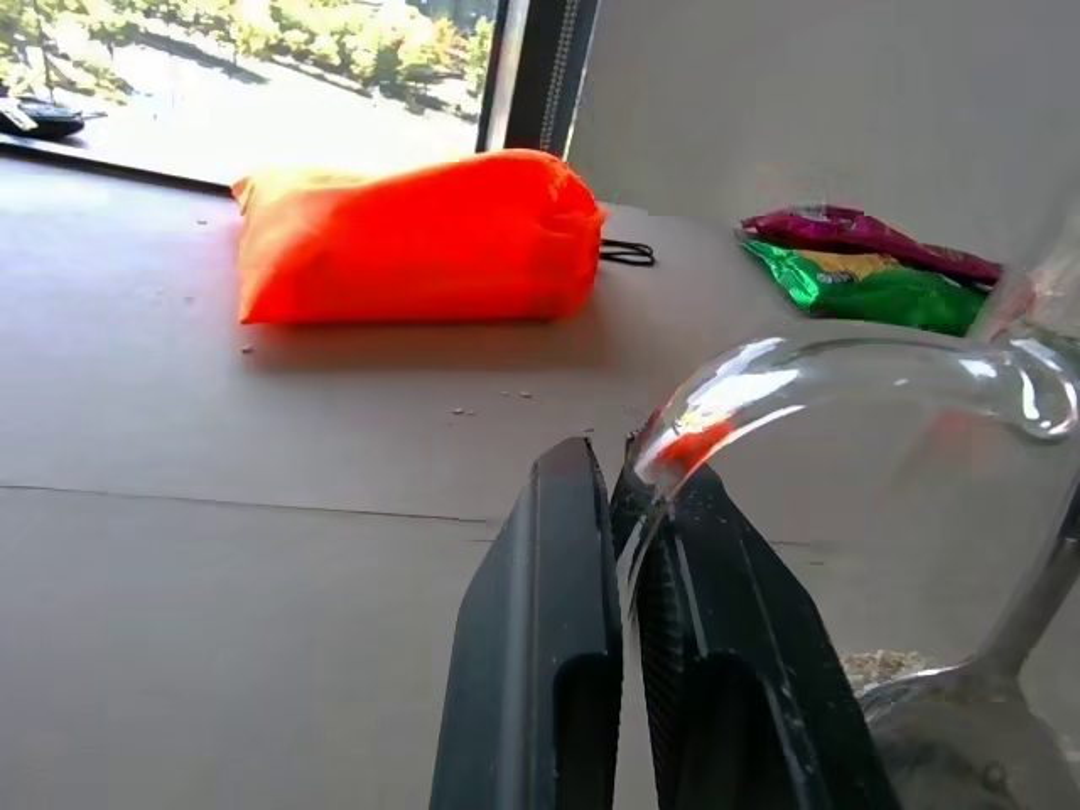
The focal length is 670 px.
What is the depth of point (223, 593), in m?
0.173
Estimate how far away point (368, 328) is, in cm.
31.2
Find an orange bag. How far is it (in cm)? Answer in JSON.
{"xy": [485, 237], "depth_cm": 29.2}
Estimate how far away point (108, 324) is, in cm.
27.4
